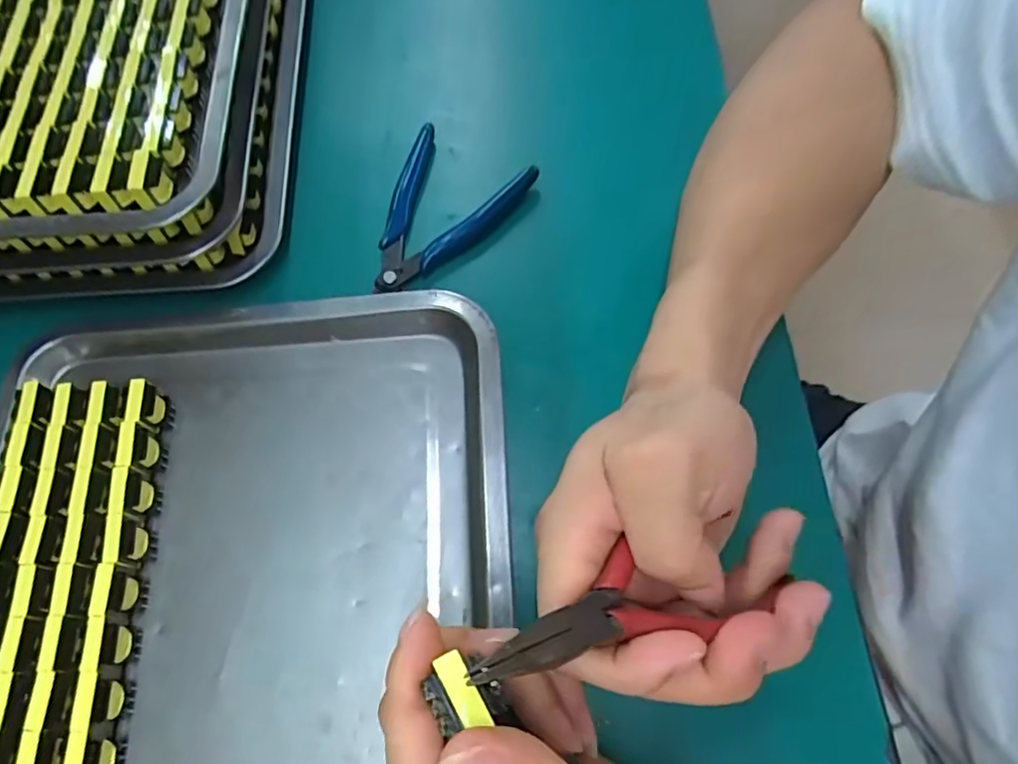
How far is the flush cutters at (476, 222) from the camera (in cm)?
35.4
